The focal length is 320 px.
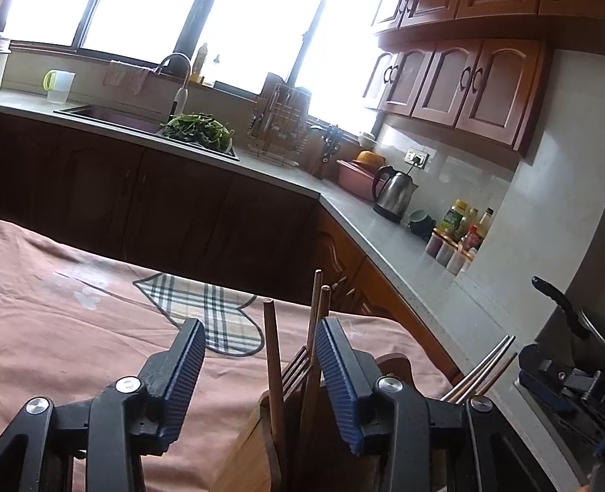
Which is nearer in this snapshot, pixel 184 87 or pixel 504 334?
pixel 504 334

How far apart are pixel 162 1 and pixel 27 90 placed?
3.082 feet

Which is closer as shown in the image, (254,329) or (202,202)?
(254,329)

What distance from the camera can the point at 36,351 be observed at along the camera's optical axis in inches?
8.89

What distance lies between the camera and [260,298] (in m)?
0.518

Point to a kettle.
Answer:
(395, 191)

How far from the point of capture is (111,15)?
4.156 ft

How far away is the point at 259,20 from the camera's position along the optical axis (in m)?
1.552

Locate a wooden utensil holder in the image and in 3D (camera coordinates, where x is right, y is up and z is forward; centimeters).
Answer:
[253,484], at (-2.2, -13.2, 13.9)

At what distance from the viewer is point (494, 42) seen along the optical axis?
849mm

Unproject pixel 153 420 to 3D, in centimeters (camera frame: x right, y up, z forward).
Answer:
(-3.8, -4.7, 6.9)

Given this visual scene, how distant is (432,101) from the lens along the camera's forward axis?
118.1cm

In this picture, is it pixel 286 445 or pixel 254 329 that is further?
pixel 254 329

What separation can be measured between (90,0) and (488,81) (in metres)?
2.089

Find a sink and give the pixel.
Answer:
(118, 116)

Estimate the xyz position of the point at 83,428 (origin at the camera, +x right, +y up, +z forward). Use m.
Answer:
(-0.053, -0.047, 0.057)

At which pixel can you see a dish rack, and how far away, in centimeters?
(281, 121), 149.6 centimeters

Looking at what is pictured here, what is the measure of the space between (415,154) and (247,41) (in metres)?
1.158

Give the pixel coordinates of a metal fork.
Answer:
(297, 368)

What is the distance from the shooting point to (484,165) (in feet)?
3.952

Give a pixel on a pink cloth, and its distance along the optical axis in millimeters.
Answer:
[29,318], 252 millimeters

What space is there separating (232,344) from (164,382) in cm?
33.2

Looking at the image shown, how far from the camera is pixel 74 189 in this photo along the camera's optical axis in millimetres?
1000
